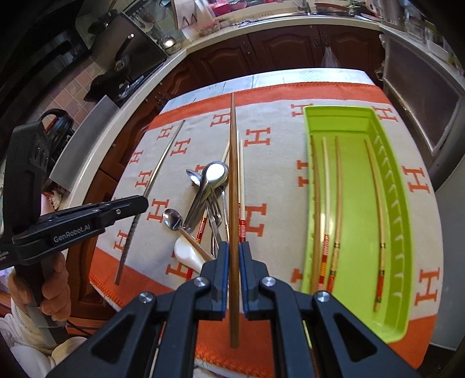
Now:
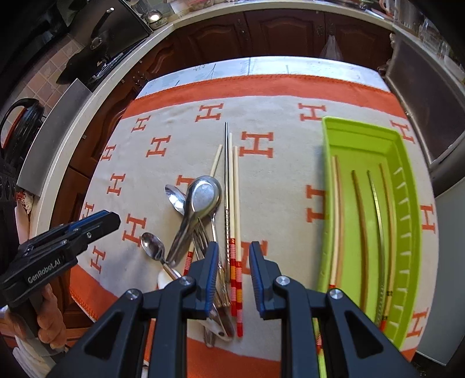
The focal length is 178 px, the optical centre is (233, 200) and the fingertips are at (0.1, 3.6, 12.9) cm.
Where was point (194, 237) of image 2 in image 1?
[208, 206]
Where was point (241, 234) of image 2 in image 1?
[246, 200]
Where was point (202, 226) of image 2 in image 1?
[215, 197]
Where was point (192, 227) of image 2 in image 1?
[205, 196]
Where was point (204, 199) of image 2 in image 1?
[216, 173]
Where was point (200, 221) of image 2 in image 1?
[213, 191]
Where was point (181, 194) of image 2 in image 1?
[199, 175]
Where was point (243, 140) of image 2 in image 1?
[247, 135]
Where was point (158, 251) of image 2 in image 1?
[177, 221]
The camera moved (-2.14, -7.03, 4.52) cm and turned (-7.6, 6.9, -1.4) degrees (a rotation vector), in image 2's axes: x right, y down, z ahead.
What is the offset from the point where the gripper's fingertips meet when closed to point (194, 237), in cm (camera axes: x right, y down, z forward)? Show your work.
In image 1: (208, 206)
Lens distortion: small
Without the rotation = (208, 206) rotated by (7.6, -6.9, 1.4) degrees = (186, 181)
Shift in y = 181 − 237 = -56 px
Pixels from centre = 181 − 200 = -19 px
Depth = (focal length × move down − pixels from centre × move ahead) / shift = (178 × (-7.03) − (-19) × 4.52) / (-56) = (-1251.34 − (-85.88)) / (-56) = -1165.46 / (-56) = 20.8 cm
Right of the camera ≈ -4.7 cm
Down from the camera ≈ 4.5 cm
From the fingertips = (right, down, depth) − fingertips = (-4.7, 4.5, 20.8) − (0.1, 3.6, 12.9) = (-4.8, 0.9, 7.9) cm
Between the fingers? no
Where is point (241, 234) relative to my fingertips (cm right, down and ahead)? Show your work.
In image 1: (246, 200)
Lens distortion: small
Without the rotation = (246, 200) rotated by (7.6, -6.9, 1.4) degrees = (225, 176)
Shift in y = 176 − 234 = -58 px
Pixels from centre = 176 − 200 = -24 px
Depth = (focal length × move down − pixels from centre × move ahead) / shift = (178 × (-7.03) − (-24) × 4.52) / (-58) = (-1251.34 − (-108.48)) / (-58) = -1142.86 / (-58) = 19.7 cm
Right of the camera = (x − centre x) × depth / focal length = (241 − 233) × 19.7 / 178 = 0.9 cm
Down from the camera = (y − centre y) × depth / focal length = (234 − 200) × 19.7 / 178 = 3.8 cm
From the fingertips = (right, down, depth) − fingertips = (0.9, 3.8, 19.7) − (0.1, 3.6, 12.9) = (0.8, 0.2, 6.8) cm
Between the fingers? no
